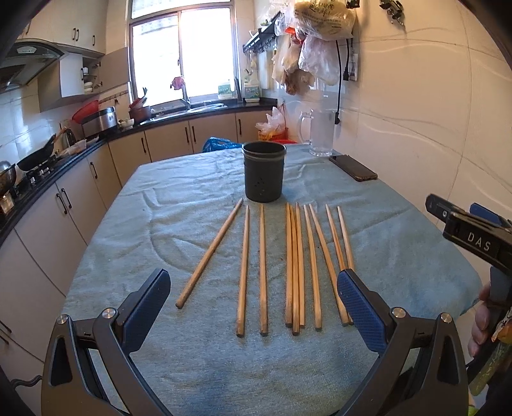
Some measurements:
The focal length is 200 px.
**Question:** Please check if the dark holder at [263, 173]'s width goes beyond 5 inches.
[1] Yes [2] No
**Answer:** 2

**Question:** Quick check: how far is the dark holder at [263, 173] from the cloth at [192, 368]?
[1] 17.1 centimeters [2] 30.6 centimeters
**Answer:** 2

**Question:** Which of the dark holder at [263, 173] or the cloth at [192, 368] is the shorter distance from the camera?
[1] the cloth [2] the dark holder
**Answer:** 1

